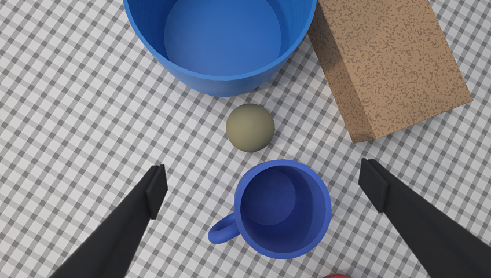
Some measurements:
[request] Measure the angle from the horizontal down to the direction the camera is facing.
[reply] Roughly 84 degrees
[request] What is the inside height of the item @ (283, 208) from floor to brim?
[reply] Roughly 3.3 inches
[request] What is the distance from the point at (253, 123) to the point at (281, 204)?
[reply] Roughly 3.8 inches
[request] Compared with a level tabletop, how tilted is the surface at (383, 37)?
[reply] Roughly 0 degrees
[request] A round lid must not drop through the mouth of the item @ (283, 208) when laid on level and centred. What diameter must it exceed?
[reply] Roughly 2.6 inches
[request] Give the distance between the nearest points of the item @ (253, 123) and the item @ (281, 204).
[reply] Roughly 0.5 inches
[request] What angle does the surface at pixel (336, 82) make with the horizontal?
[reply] Roughly 90 degrees
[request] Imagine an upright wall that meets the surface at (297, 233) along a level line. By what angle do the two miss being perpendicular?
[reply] Roughly 88 degrees
